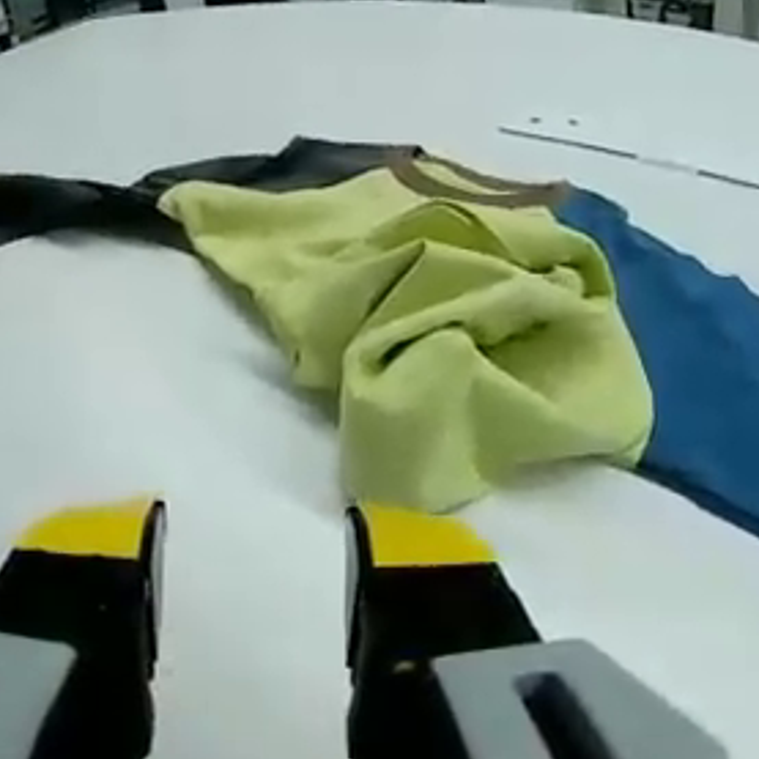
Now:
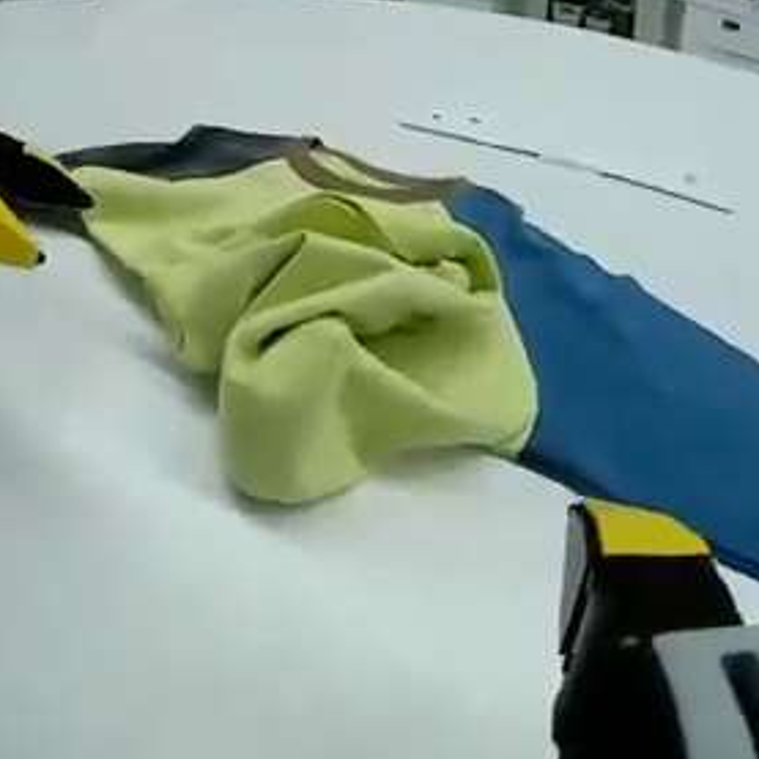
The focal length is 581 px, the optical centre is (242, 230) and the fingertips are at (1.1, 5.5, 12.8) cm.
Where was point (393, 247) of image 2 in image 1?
[509, 254]
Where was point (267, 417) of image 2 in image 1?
[389, 432]
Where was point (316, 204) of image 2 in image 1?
[428, 212]
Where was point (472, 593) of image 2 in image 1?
[592, 607]
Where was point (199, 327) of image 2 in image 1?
[316, 342]
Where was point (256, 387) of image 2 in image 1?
[378, 402]
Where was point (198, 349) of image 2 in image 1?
[315, 365]
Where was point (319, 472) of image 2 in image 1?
[440, 487]
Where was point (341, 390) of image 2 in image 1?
[465, 402]
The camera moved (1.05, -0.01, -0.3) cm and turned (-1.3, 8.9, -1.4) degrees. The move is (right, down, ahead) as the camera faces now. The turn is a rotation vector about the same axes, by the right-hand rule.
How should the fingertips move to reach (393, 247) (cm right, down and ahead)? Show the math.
In image 1: (509, 254)
Lens distortion: too large to triangulate
Depth ≈ 25.4 cm
Right of the camera ≈ 6.8 cm
Down from the camera ≈ 0.8 cm
From the fingertips = (right, down, depth) − fingertips = (6.8, 0.8, 25.4) − (1.1, 5.5, 12.8) = (5.7, -4.7, 12.6) cm
Between the fingers? no
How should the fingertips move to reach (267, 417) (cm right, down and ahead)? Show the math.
In image 1: (389, 432)
Lens distortion: too large to triangulate
Depth ≈ 18.0 cm
Right of the camera ≈ 0.8 cm
Down from the camera ≈ 6.0 cm
From the fingertips = (right, down, depth) − fingertips = (0.8, 6.0, 18.0) − (1.1, 5.5, 12.8) = (-0.3, 0.5, 5.2) cm
Between the fingers? no
